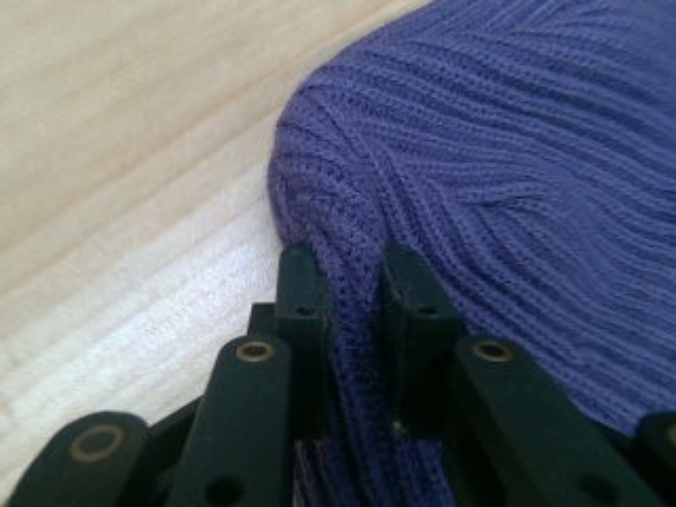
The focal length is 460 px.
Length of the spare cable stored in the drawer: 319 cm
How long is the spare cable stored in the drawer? The spare cable is 319 cm long.
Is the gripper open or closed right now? The gripper is closed on the material between its fingers.
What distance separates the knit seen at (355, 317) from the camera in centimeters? 9.4 centimetres
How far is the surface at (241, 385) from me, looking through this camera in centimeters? 6.3 centimetres
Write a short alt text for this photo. Robot gripper pinching ribbed purple-blue knit fabric
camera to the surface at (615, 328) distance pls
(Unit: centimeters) 12.7 centimetres
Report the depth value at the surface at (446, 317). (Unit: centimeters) 7.8 centimetres
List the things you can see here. Knit fabric, black gripper, light wooden surface
